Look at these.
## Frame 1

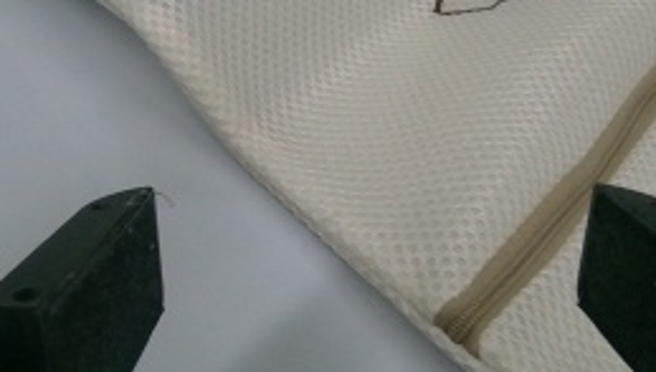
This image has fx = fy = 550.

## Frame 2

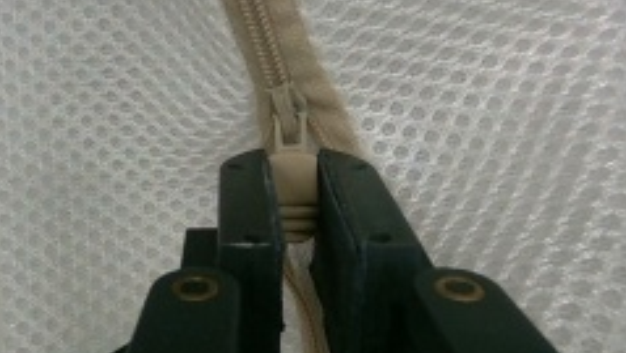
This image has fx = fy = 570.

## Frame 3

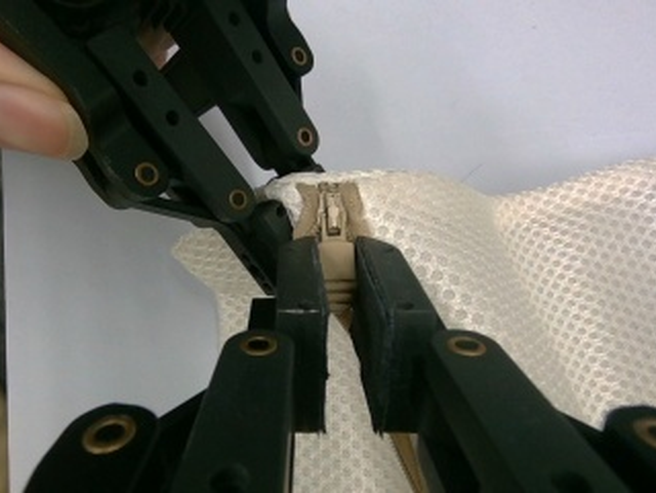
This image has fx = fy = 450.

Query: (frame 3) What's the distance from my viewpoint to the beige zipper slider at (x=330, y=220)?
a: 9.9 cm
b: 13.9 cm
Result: a
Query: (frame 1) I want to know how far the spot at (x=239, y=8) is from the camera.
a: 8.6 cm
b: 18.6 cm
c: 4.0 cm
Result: b
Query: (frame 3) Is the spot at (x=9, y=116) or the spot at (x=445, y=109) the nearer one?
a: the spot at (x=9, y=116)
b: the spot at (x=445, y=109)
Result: a
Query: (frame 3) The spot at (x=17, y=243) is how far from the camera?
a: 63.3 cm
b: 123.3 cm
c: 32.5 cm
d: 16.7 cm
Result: d
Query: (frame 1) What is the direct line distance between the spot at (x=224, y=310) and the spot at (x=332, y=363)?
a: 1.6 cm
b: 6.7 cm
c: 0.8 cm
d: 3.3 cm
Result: d
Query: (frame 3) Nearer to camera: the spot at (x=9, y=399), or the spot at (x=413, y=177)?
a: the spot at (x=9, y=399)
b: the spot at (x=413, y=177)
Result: b
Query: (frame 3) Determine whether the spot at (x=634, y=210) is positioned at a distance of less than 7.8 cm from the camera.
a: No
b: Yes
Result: a
